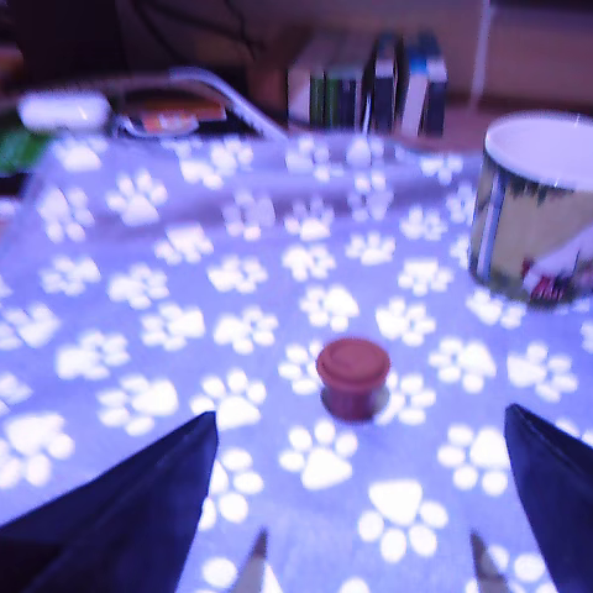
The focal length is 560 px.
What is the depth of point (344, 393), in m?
0.226
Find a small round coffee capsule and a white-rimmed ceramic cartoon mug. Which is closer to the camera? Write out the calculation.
Small round coffee capsule: pixel (352, 374), depth ≈ 22.5 cm
White-rimmed ceramic cartoon mug: pixel (557, 208), depth ≈ 26.6 cm
Depths: 22.5 < 26.6
Closer: small round coffee capsule
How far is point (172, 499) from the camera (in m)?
0.102
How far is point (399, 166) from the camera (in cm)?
37.4
